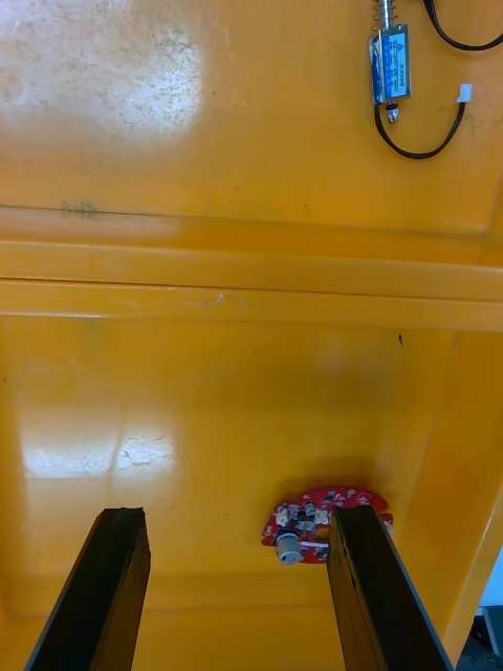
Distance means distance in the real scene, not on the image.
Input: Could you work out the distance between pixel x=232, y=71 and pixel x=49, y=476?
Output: 0.263 m.
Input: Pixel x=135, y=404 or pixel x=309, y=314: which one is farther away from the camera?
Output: Pixel x=135, y=404.
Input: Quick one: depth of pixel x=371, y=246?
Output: 0.192 m.
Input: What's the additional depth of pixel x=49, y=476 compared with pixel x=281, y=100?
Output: 0.067 m.
